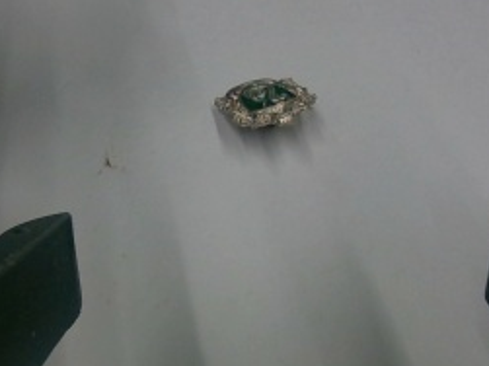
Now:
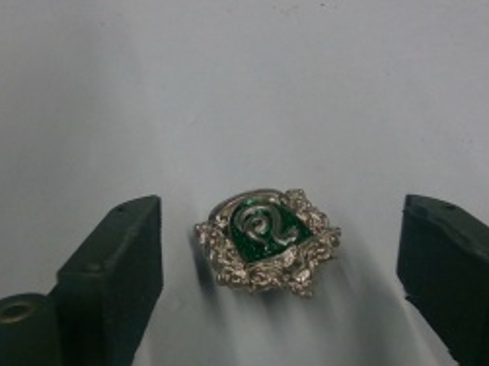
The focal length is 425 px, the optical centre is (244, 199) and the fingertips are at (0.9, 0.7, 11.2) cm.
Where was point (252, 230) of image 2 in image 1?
[255, 96]
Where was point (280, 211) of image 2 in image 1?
[275, 87]
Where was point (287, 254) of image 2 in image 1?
[278, 105]
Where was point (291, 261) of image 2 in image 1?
[281, 109]
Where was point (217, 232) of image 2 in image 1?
[231, 100]
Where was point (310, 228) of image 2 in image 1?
[295, 95]
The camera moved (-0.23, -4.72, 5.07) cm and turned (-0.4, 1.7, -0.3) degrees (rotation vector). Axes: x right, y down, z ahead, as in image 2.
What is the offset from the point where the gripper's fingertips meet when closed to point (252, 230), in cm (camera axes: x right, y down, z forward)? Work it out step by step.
In image 1: (255, 96)
Lens distortion: small
With the camera's turn undone = (255, 96) rotated by (0.4, -1.7, 0.3) degrees = (243, 93)
Shift in y = 93 - 230 = -137 px
Pixels from centre = 93 - 199 = -106 px
Depth = (focal length * move down - pixels from centre * move ahead) / shift = (425 * (-4.72) - (-106) * 5.07) / (-137) = (-2006 - (-537.42)) / (-137) = -1468.58 / (-137) = 10.7 cm
Right of the camera = (x - centre x) * depth / focal length = (252 - 244) * 10.7 / 425 = 0.2 cm
Down from the camera = (y - centre y) * depth / focal length = (230 - 199) * 10.7 / 425 = 0.8 cm
From the fingertips = (right, down, depth) - fingertips = (0.2, 0.8, 10.7) - (0.9, 0.7, 11.2) = (-0.7, 0.1, -0.5) cm
Would closing now pinch that exact spot? yes
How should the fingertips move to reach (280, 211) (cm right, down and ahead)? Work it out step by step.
In image 1: (275, 87)
Lens distortion: small
With the camera's turn undone = (275, 87) rotated by (0.4, -1.7, 0.3) degrees = (263, 84)
Shift in y = 84 - 211 = -127 px
Pixels from centre = 84 - 199 = -115 px
Depth = (focal length * move down - pixels from centre * move ahead) / shift = (425 * (-4.72) - (-115) * 5.07) / (-127) = (-2006 - (-583.05)) / (-127) = -1422.95 / (-127) = 11.2 cm
Right of the camera = (x - centre x) * depth / focal length = (280 - 244) * 11.2 / 425 = 0.9 cm
Down from the camera = (y - centre y) * depth / focal length = (211 - 199) * 11.2 / 425 = 0.3 cm
From the fingertips = (right, down, depth) - fingertips = (0.9, 0.3, 11.2) - (0.9, 0.7, 11.2) = (0.0, -0.4, 0.0) cm
Would closing now pinch that exact spot? yes
